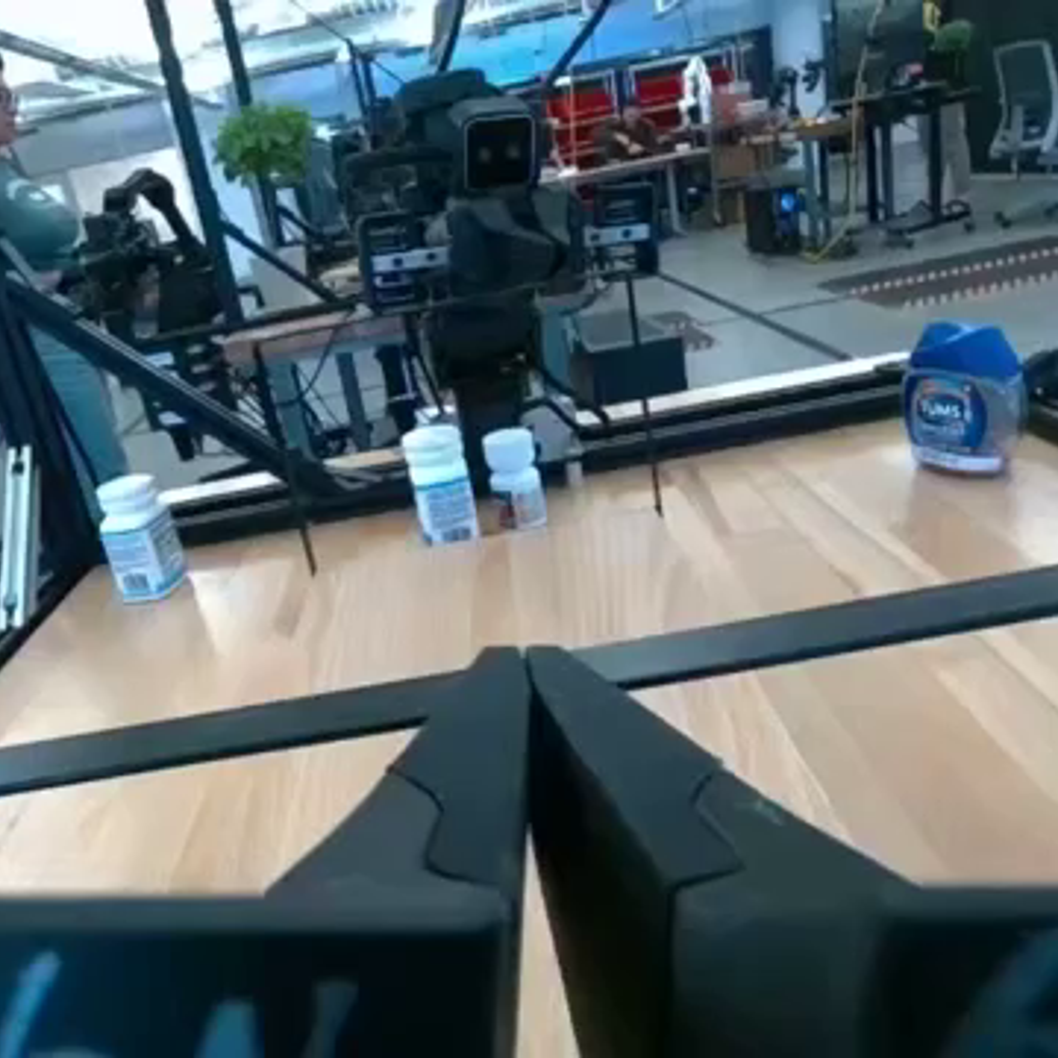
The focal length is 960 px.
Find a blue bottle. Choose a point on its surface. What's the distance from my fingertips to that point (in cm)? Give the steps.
Where the fingertips would meet: at (547, 690), depth: about 10.9 cm
Blue bottle: at (965, 392), depth: about 59.2 cm
Ahead = object depth - fingertip depth = 59.2 - 10.9 = 48.3 cm
Right of the fingertips: about 30.8 cm
Down from the fingertips: about -10.2 cm
Total distance = sqrt(ahead^2 + right^2 + down^2) = sqrt(48.3^2 + 30.8^2 + (-10.2)^2) = 58.2 cm
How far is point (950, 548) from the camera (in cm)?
52.3
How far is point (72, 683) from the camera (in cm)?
58.8
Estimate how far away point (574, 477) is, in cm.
75.8
